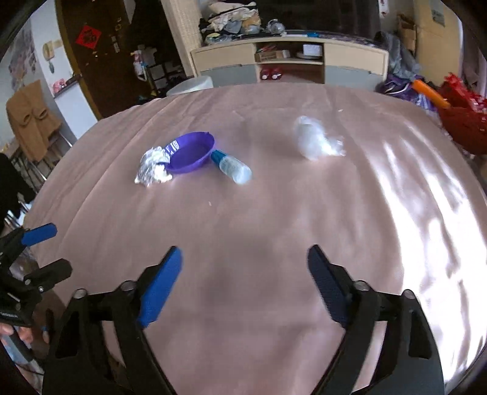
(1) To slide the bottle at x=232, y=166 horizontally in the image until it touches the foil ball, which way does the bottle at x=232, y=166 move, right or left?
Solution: left
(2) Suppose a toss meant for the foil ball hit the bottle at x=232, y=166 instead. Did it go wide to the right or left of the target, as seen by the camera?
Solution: right
